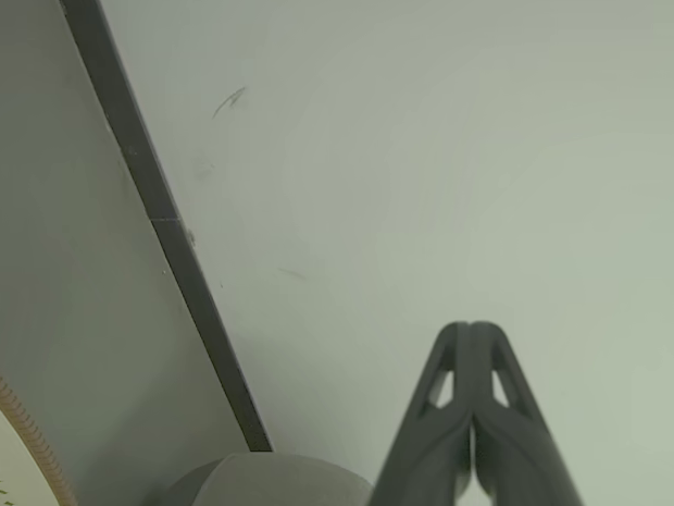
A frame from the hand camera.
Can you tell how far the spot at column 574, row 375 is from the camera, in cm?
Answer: 50.7 cm
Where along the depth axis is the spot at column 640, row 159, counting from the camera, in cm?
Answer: 41.1 cm
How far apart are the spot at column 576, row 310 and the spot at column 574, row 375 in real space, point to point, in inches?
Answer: 3.1 in
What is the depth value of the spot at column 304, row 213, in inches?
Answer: 21.7 in
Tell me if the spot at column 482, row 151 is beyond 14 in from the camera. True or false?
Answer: true
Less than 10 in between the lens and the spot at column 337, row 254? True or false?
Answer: false
